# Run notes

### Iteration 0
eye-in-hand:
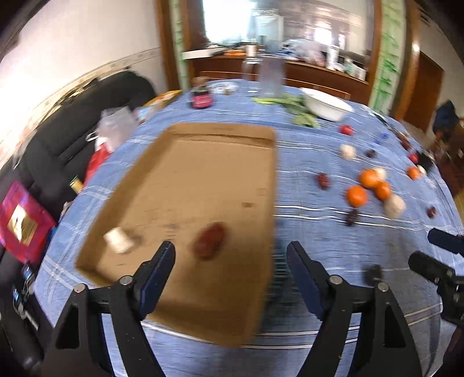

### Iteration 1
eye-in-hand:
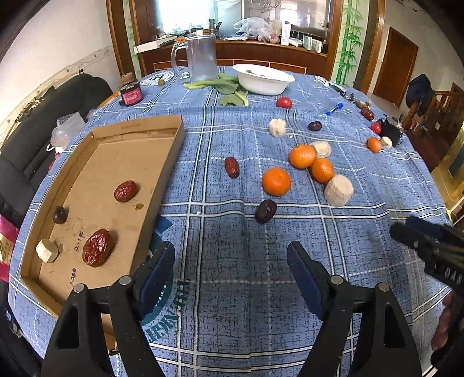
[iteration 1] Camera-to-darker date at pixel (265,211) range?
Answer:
about 176 millimeters
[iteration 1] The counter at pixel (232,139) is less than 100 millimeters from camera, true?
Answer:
no
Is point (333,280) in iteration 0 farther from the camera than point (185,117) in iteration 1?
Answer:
no
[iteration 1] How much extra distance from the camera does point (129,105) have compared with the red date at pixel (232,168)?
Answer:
about 156 millimeters
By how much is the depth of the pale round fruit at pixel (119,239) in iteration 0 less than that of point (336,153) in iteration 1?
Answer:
85 millimeters
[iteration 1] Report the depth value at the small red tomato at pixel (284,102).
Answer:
about 318 millimeters
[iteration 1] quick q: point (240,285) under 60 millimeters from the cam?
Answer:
no
